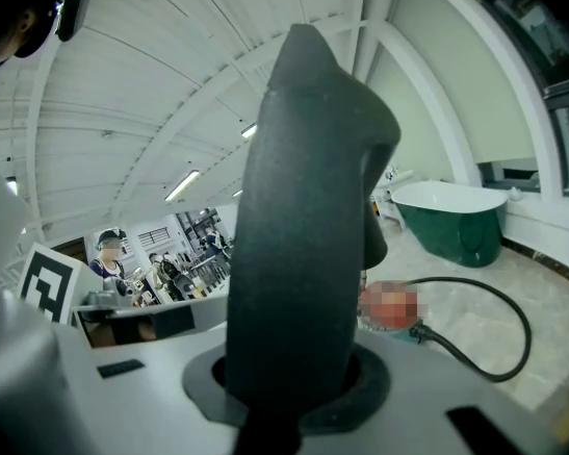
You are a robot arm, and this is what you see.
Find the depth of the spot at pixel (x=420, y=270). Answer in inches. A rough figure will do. 45 inches from the camera.
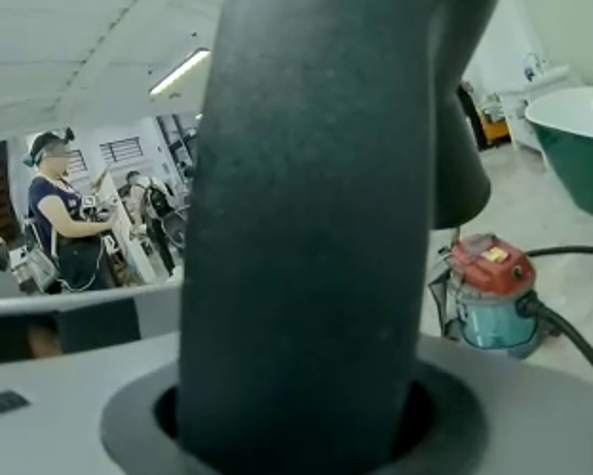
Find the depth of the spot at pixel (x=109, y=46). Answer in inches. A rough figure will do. 89 inches from the camera.
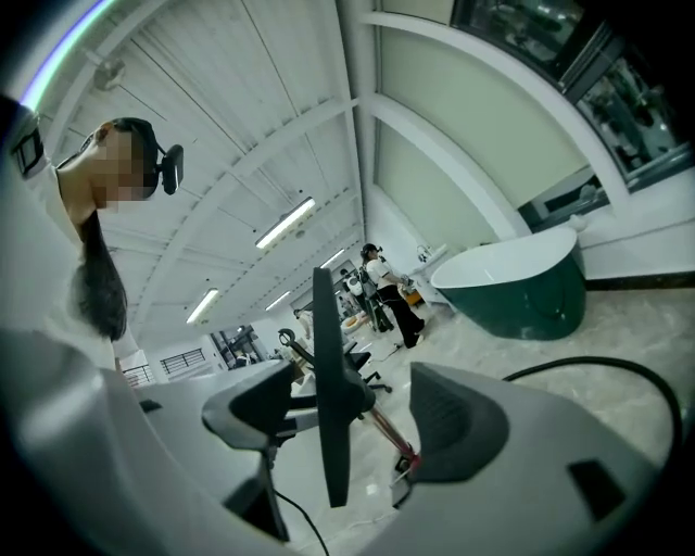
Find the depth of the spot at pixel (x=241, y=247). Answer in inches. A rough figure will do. 102 inches from the camera.
